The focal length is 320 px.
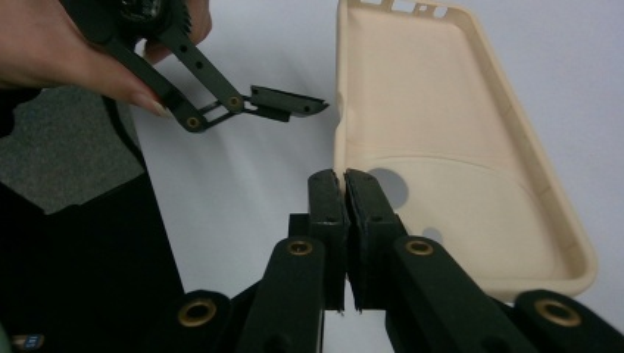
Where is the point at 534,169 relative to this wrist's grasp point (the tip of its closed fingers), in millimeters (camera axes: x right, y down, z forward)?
(73, -9, 4)

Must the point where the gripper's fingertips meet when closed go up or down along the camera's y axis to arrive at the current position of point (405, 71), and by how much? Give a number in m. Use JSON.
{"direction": "up", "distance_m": 0.059}

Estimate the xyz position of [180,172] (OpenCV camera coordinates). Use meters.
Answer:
(-0.097, -0.002, 0.235)

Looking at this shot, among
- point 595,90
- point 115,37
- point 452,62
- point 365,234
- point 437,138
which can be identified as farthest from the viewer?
point 595,90

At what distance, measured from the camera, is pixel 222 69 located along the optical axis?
27.5cm

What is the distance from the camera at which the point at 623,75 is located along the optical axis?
24.9cm

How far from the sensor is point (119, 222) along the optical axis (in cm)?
33.2

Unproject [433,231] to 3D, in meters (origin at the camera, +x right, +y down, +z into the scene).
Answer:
(0.038, 0.018, 0.100)

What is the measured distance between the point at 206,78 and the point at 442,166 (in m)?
0.12

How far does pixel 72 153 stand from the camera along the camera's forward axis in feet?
3.07

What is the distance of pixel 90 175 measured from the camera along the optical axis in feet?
2.96

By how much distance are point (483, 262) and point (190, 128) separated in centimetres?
14.4

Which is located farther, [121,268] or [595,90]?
[121,268]

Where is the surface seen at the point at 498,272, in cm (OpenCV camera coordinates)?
(5.7, 2.9, 9.6)

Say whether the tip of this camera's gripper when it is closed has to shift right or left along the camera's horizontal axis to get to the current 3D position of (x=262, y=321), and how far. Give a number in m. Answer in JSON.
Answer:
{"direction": "left", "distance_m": 0.016}

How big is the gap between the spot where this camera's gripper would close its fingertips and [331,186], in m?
0.02

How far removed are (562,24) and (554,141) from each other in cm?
12.4

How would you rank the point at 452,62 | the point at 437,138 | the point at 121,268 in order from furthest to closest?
1. the point at 121,268
2. the point at 452,62
3. the point at 437,138

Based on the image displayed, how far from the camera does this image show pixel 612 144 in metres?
0.23

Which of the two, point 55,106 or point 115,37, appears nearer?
point 115,37

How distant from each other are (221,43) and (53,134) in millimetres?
978

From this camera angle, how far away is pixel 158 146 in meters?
0.25

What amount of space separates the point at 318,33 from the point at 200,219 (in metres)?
0.19

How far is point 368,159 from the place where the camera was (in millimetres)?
115

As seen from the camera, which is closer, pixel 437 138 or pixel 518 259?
pixel 518 259

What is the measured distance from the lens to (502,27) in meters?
0.28

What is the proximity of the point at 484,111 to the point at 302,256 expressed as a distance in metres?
0.12
